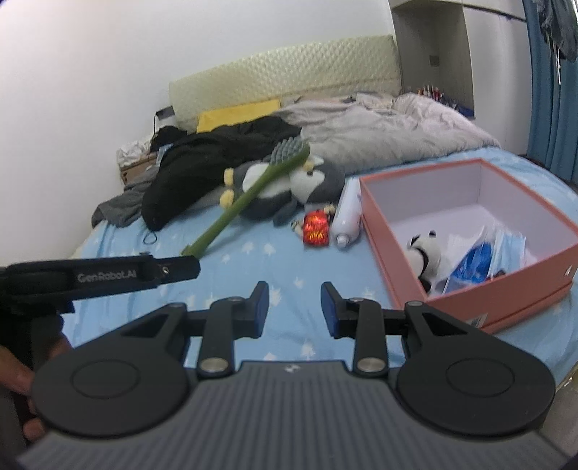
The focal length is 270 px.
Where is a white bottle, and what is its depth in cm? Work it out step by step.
Position in the image: (349, 217)
Edge pixels: (336, 209), (361, 217)
Apparent span = √((361 - 336)² + (217 - 209)²) = 26 px
Actual span ≈ 5.7 cm
Distance from the camera = focal length · actual span / apparent span = 270 · 5.7 / 26 = 59.2 cm
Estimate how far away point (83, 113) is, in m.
1.343
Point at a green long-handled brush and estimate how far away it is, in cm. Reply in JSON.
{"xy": [249, 192], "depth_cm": 65.2}
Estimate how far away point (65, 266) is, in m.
0.093
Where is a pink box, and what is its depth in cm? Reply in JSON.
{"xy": [506, 289], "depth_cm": 22.9}
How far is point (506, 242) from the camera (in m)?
0.352
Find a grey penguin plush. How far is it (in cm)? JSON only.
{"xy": [289, 188], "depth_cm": 67.9}
